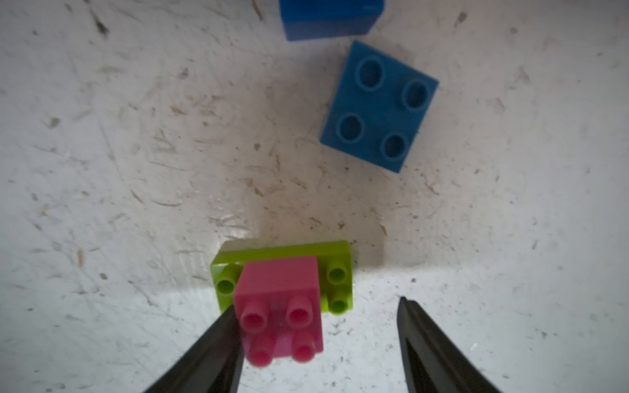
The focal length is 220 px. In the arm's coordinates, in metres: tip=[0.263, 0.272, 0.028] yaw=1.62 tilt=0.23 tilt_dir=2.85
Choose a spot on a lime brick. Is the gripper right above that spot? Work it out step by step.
Lime brick: pixel (337, 254)
Going straight down, the gripper lands at: (320, 317)
Offset right in the picture ~ 0.008 m
Offset up in the picture ~ 0.023 m
Picture right, in the arm's axes = (cos(yaw), sin(yaw)) = (cos(1.62), sin(1.62)) = (-0.049, 0.999)
Picture up, in the arm's axes = (-sin(yaw), cos(yaw)) = (-0.999, -0.049)
Move = offset right * picture right + offset up * picture up = 0.008 * (-0.049, 0.999) + 0.023 * (-0.999, -0.049) = (-0.023, 0.007) m
Target = tip + move = (0.263, 0.272) + (-0.023, 0.007) = (0.240, 0.279) m
Length of the move = sqrt((-0.023)**2 + 0.007**2) = 0.024 m
Lined up (within 0.02 m)? 0.024 >= 0.02, so no
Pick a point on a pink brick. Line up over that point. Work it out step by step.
Pink brick: pixel (279, 292)
Going straight down, the gripper lands at: (320, 317)
Offset right in the picture ~ -0.016 m
Offset up in the picture ~ 0.020 m
Picture right, in the arm's axes = (cos(yaw), sin(yaw)) = (cos(1.62), sin(1.62)) = (-0.049, 0.999)
Picture up, in the arm's axes = (-sin(yaw), cos(yaw)) = (-0.999, -0.049)
Move = offset right * picture right + offset up * picture up = -0.016 * (-0.049, 0.999) + 0.020 * (-0.999, -0.049) = (-0.019, -0.017) m
Target = tip + move = (0.263, 0.272) + (-0.019, -0.017) = (0.244, 0.255) m
Length of the move = sqrt((-0.019)**2 + (-0.017)**2) = 0.025 m
Lined up to begin with (within 0.02 m)? 0.025 >= 0.02, so no
